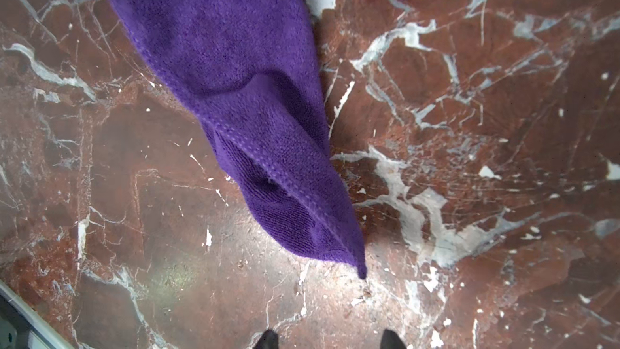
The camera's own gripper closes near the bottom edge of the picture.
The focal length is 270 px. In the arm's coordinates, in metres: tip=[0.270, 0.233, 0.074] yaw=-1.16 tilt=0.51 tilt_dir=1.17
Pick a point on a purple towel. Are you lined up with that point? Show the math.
Purple towel: at (213, 12)
Where the gripper would land: (362, 271)
Error right in the image ≈ -0.069 m
Error up in the image ≈ 0.127 m
Image right, in the arm's axes = (cos(yaw), sin(yaw)) = (cos(-1.16), sin(-1.16)) = (0.399, -0.917)
Image up, in the arm's axes = (-sin(yaw), cos(yaw)) = (0.917, 0.399)
Move = error right × image right + error up × image up = -0.069 × (0.399, -0.917) + 0.127 × (0.917, 0.399) = (0.089, 0.114) m
Target = tip + move = (0.270, 0.233) + (0.089, 0.114) = (0.359, 0.347) m
Length of the move = √(0.089² + 0.114²) = 0.145 m
Lined up (within 0.02 m)? 0.145 ≥ 0.02, so no
